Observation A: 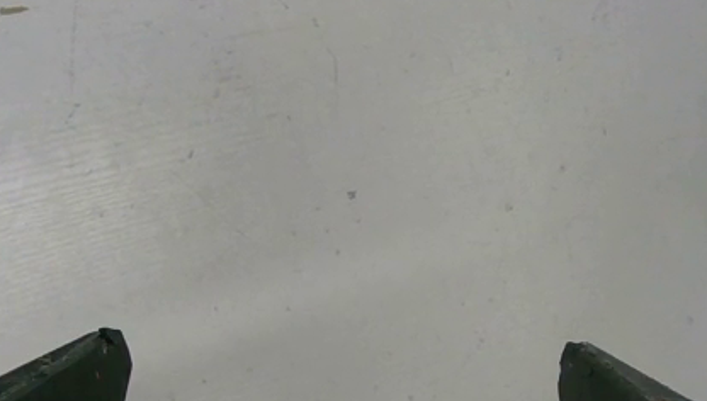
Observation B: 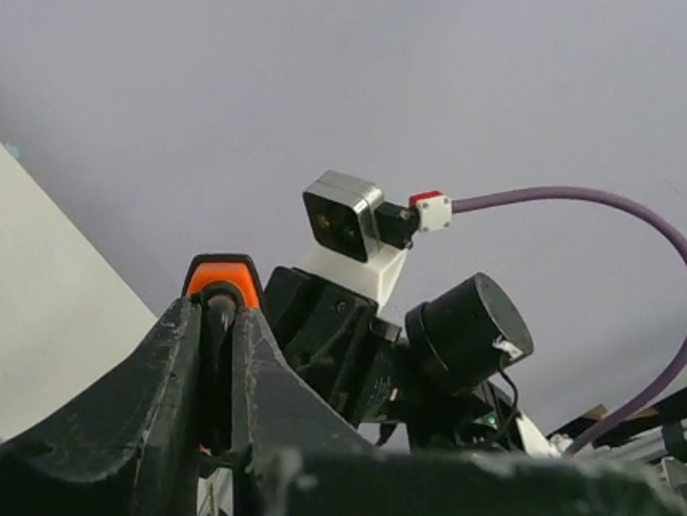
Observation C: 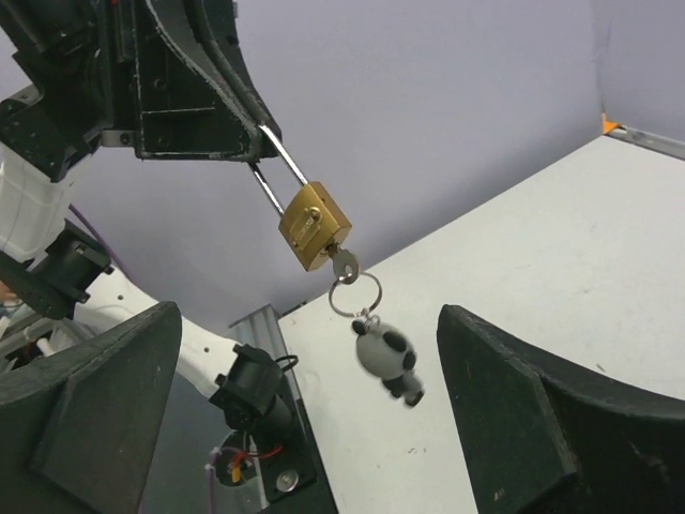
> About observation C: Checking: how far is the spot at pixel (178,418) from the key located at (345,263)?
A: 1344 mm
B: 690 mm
B
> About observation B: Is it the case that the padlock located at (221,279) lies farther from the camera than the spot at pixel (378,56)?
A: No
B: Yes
A
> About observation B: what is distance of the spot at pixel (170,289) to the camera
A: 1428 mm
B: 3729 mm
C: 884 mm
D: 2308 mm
C
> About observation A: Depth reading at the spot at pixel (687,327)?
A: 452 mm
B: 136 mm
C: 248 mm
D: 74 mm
A
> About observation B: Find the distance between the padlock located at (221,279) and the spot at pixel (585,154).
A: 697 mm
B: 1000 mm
A
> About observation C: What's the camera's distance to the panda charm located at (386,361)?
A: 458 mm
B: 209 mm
B
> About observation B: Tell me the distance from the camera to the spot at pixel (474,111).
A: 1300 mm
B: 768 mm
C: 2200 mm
B
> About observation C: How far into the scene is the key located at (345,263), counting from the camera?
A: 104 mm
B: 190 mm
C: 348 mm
B
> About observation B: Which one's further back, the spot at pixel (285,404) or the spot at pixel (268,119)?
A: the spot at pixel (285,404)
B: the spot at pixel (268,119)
B
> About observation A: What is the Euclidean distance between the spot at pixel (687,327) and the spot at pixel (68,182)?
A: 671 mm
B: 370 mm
B
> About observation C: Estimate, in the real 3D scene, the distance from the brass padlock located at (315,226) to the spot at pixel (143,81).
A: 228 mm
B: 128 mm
B
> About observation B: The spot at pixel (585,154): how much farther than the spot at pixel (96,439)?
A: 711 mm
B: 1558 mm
A
